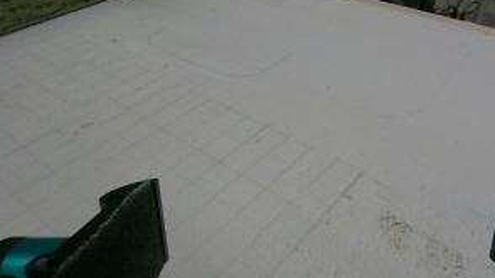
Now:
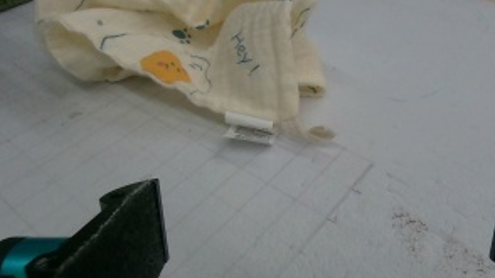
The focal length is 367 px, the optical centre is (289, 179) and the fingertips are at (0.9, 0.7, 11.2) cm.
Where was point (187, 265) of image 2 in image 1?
[191, 260]
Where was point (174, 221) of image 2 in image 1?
[178, 222]
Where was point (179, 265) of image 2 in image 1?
[183, 260]
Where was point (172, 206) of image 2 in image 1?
[176, 208]
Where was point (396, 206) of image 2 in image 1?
[383, 210]
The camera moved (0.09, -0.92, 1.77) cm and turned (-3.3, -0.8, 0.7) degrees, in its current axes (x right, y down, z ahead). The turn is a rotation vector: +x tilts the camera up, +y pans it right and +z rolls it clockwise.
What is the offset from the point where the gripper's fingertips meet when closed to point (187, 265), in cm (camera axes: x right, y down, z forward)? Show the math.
Match in image 1: (191, 260)
Lens distortion: small
Corrected for the turn = (191, 260) rotated by (3.3, 0.8, -0.7) degrees = (198, 239)
Disparity in y = 239 − 265 = -26 px
Pixels from centre = 239 − 179 = 60 px
Depth = (focal length × move down − pixels from centre × move ahead) ÷ disparity = (367 × (-0.92) − 60 × 1.77) ÷ (-26) = (-337.64 − 106.2) ÷ (-26) = -443.84 ÷ (-26) = 17.1 cm
Right of the camera = (x − centre x) × depth ÷ focal length = (187 − 289) × 17.1 ÷ 367 = -4.8 cm
Down from the camera = (y − centre y) × depth ÷ focal length = (265 − 179) × 17.1 ÷ 367 = 4.0 cm
From the fingertips = (right, down, depth) − fingertips = (-4.8, 4.0, 17.1) − (0.9, 0.7, 11.2) = (-5.7, 3.3, 5.9) cm
Would closing now pinch that exact spot? no
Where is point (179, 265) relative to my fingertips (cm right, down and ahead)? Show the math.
Match in image 1: (183, 260)
Lens distortion: small
Corrected for the turn = (183, 260) rotated by (3.3, 0.8, -0.7) degrees = (191, 239)
Disparity in y = 239 − 265 = -26 px
Pixels from centre = 239 − 179 = 60 px
Depth = (focal length × move down − pixels from centre × move ahead) ÷ disparity = (367 × (-0.92) − 60 × 1.77) ÷ (-26) = (-337.64 − 106.2) ÷ (-26) = -443.84 ÷ (-26) = 17.1 cm
Right of the camera = (x − centre x) × depth ÷ focal length = (179 − 289) × 17.1 ÷ 367 = -5.1 cm
Down from the camera = (y − centre y) × depth ÷ focal length = (265 − 179) × 17.1 ÷ 367 = 4.0 cm
From the fingertips = (right, down, depth) − fingertips = (-5.1, 4.0, 17.1) − (0.9, 0.7, 11.2) = (-6.0, 3.3, 5.9) cm
Would closing now pinch that exact spot? no
